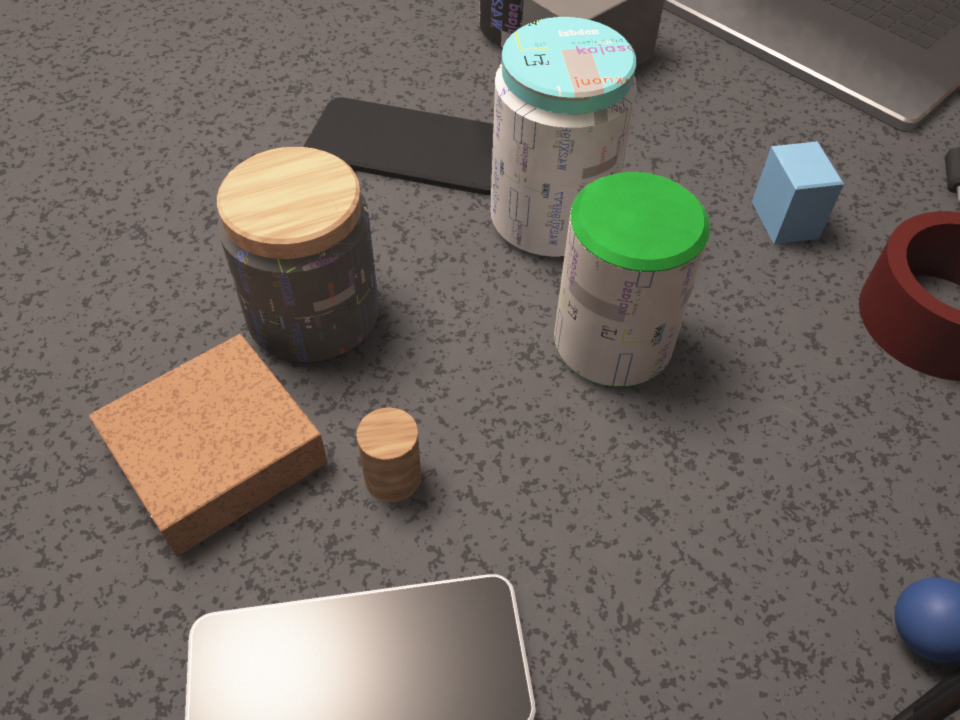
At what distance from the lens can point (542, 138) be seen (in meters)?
0.51

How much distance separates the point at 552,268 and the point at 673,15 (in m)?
0.33

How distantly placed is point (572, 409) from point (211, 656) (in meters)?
0.24

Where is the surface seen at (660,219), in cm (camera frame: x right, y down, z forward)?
(9.5, -7.4, 46.2)

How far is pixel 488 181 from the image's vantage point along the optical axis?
24.74 inches

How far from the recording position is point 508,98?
1.691 feet

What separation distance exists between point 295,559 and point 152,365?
0.16 metres

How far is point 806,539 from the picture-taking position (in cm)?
47.4

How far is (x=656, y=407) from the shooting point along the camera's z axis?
0.52 metres

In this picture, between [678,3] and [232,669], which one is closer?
[232,669]

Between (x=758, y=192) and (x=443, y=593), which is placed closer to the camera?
(x=443, y=593)

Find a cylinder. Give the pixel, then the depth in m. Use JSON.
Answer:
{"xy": [389, 454], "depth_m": 0.447}

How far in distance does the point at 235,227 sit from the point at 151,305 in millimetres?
136

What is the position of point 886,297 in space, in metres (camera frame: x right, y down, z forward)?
(0.248, -0.038, 0.537)

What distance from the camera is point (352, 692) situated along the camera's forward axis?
413 mm

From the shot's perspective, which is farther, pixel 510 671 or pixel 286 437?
pixel 286 437

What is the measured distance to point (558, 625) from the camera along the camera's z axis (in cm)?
44.3

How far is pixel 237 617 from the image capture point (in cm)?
43.4
